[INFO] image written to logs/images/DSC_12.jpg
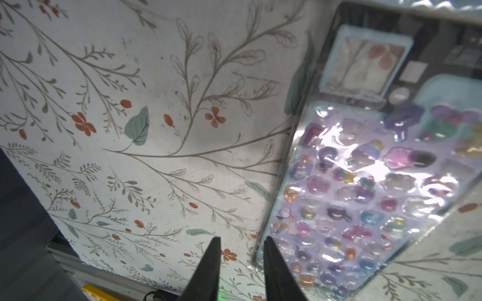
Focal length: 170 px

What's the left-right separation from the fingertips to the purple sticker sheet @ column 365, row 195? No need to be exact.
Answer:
right 8cm
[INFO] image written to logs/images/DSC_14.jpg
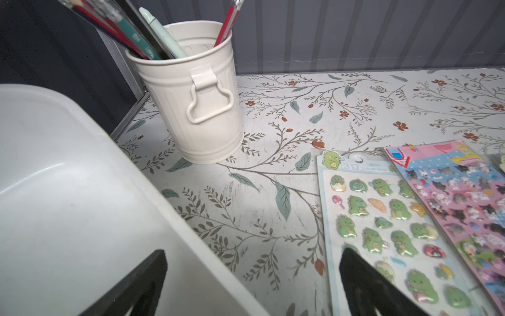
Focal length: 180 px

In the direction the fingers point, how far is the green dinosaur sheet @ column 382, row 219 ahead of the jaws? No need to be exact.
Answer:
6cm
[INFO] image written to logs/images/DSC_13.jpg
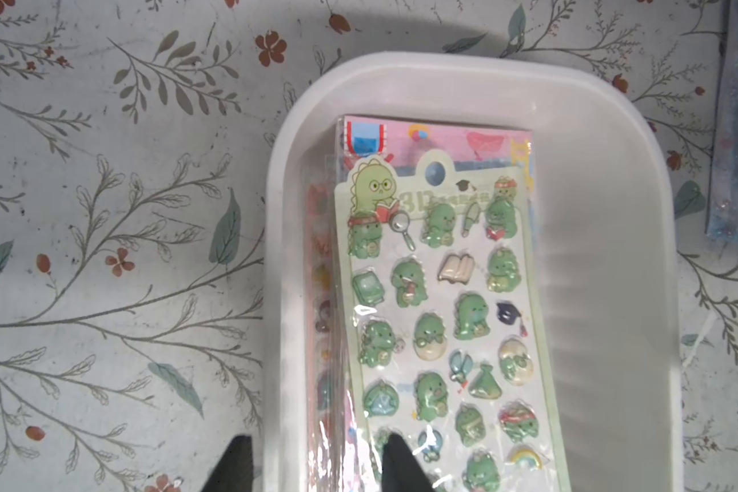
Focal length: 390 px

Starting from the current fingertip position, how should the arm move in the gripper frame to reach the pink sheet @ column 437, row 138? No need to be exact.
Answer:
right 5cm; up 5cm; forward 11cm
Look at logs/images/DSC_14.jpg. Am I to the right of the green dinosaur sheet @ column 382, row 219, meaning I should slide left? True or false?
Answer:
false
